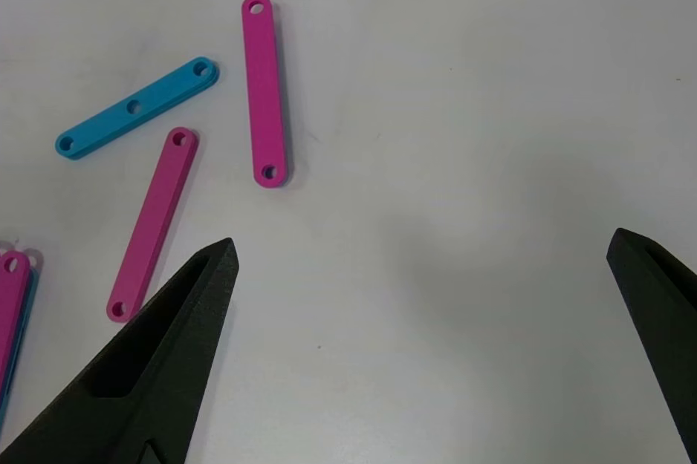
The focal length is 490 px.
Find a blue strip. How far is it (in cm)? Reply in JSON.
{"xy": [192, 78], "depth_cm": 31.0}
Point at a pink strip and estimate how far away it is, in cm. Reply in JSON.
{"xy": [143, 250], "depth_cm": 29.7}
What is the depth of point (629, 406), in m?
0.259
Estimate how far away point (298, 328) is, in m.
0.285
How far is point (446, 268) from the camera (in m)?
0.282
